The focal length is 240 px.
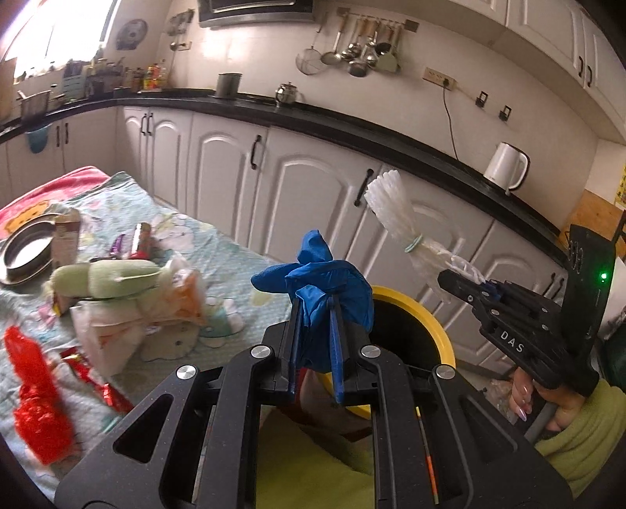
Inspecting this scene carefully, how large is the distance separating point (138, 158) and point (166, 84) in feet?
2.816

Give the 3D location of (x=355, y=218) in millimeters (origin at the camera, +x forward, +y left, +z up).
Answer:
(770, -139, 101)

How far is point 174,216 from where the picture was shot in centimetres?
38.7

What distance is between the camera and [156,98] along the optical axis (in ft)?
2.703

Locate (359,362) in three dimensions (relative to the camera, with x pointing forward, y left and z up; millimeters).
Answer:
(75, -16, -38)

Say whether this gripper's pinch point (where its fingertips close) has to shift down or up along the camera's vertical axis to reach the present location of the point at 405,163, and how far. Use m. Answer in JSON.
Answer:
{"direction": "up", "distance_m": 0.278}

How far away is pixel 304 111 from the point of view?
1.090m

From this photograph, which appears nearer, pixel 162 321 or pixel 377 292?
pixel 162 321

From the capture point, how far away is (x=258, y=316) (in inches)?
11.18

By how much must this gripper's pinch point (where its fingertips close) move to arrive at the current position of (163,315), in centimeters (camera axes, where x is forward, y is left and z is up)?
(7.8, 15.5, -3.4)

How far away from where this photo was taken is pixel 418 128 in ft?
3.312

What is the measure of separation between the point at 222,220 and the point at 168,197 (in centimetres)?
41.1

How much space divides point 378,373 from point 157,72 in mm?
2105

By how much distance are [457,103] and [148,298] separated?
133.7 cm

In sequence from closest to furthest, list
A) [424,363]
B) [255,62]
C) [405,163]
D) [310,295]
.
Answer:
1. [310,295]
2. [424,363]
3. [405,163]
4. [255,62]

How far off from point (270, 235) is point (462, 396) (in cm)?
91.3

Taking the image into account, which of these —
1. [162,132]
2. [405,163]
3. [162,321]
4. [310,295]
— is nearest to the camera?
[310,295]

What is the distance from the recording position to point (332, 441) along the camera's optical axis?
0.277 m

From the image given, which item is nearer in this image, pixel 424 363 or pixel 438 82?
pixel 424 363

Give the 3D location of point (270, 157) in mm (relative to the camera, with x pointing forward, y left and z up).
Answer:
(782, 147, 316)

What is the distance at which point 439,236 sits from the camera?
681mm

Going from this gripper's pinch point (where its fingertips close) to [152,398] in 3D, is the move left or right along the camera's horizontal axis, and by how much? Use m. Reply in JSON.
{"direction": "left", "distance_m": 0.048}

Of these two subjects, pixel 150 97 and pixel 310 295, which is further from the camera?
pixel 150 97

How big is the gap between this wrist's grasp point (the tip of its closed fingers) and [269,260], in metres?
0.258

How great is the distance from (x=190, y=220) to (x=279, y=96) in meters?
0.953

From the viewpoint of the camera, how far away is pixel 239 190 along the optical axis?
0.894 metres

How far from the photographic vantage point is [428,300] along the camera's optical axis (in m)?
0.796
